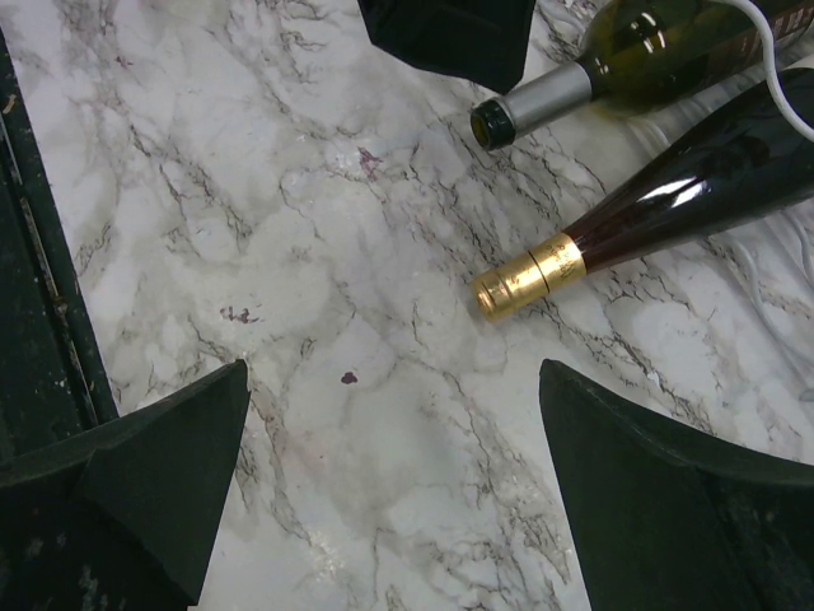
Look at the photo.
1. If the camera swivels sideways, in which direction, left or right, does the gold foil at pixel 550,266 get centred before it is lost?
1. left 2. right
2
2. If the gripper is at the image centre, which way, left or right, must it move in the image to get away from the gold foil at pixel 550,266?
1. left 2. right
1
